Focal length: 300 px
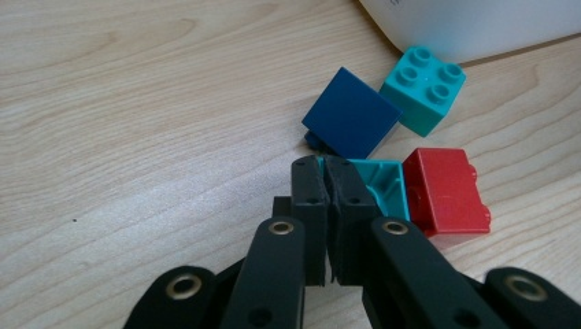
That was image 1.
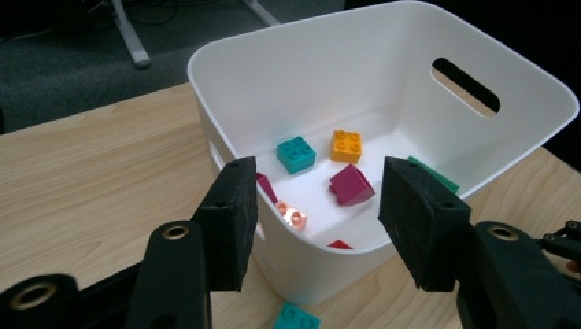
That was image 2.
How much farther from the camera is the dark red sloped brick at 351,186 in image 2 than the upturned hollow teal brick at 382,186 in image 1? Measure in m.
0.198 m.
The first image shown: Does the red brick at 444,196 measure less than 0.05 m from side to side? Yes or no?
Yes.
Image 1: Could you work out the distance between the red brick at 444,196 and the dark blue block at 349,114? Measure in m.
0.047 m.
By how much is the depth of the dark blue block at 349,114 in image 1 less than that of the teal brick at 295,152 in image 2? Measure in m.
0.197 m.
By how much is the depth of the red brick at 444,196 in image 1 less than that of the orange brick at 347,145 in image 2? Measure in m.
0.235 m.
